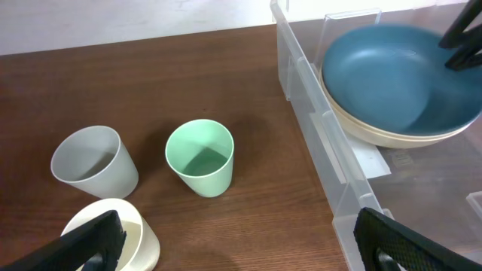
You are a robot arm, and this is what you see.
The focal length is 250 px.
### whats the distance gripper tips -> the cup seen at (199,146)
I need it in inches. Format: JSON
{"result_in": 9.4}

### right of the claw: the container seen at (420,195)? Format: JSON
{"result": true}

### How far is the blue bowl seen at (390,83) from where the fingertips are in inches? Format: JSON
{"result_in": 15.5}

